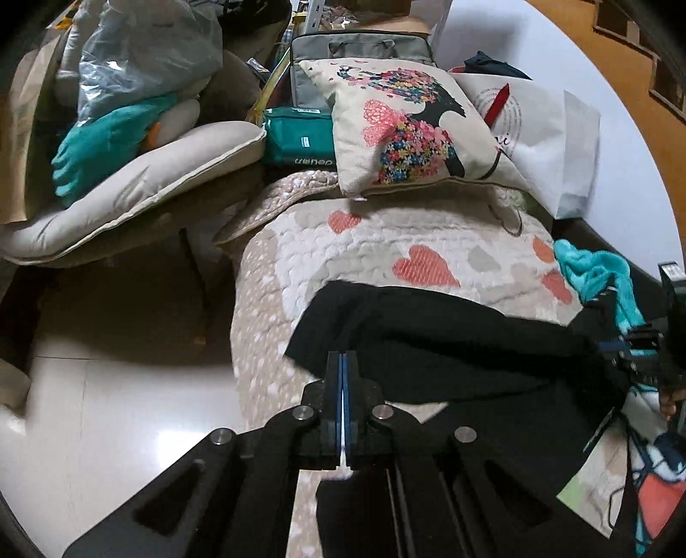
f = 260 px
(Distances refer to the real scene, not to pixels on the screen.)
d(the spot at pixel (528, 274), the spot at pixel (555, 342))	8.3 inches
camera-to-spot at pixel (133, 301) distance	22.2 inches
the spot at pixel (196, 273) camera range	19.4 inches
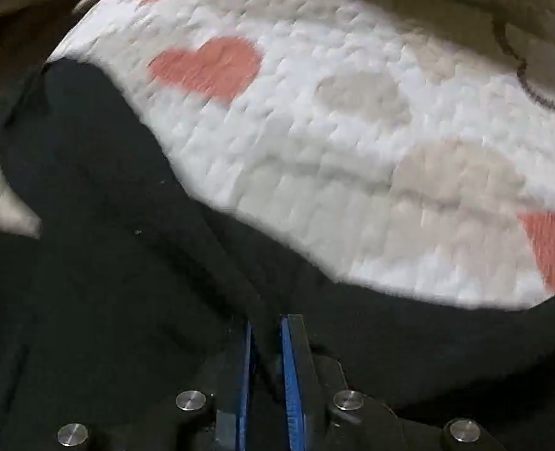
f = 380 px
d(the spot at pixel (429, 239), the spot at pixel (538, 91))	7.7 inches
camera-to-spot at pixel (191, 51) distance	11.7 inches
the spot at pixel (146, 41) camera range	12.0 inches
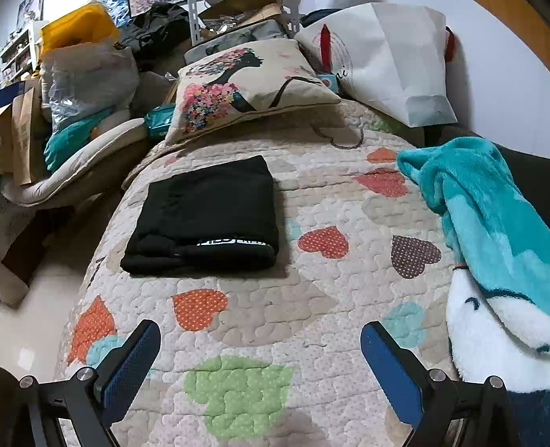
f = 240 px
d(the spot at pixel (268, 144), the spot at pixel (149, 313))	15.6 inches
camera-to-spot at pixel (388, 166) distance	16.0 inches
the spot at pixel (142, 353) camera range	3.1 inches
